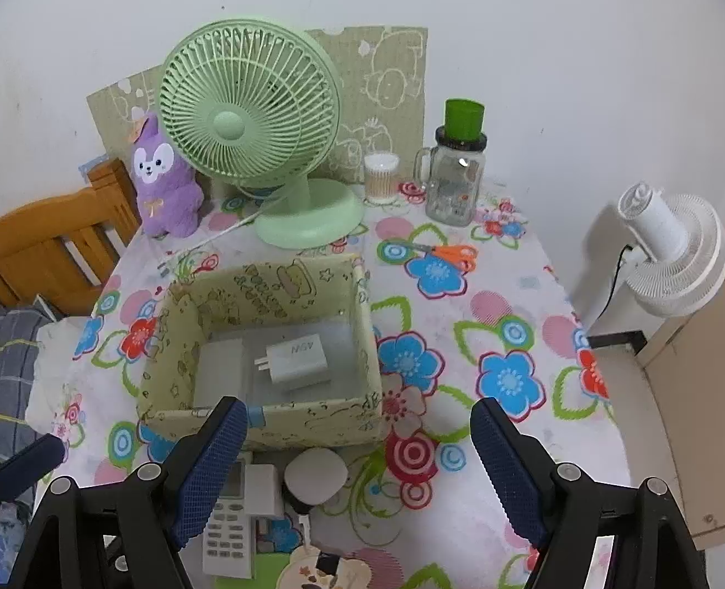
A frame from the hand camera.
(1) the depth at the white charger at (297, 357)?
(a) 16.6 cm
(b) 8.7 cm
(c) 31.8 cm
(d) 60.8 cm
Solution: (c) 31.8 cm
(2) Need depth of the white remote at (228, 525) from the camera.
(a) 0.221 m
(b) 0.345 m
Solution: (a) 0.221 m
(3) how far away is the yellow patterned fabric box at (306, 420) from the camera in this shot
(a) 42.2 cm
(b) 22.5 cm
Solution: (b) 22.5 cm
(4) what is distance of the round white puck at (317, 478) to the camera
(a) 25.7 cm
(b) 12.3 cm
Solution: (a) 25.7 cm
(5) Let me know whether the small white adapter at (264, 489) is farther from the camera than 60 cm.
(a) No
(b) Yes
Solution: (a) No
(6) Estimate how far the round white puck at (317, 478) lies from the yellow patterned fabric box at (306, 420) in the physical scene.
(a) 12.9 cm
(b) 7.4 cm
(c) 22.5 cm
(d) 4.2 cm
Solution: (b) 7.4 cm
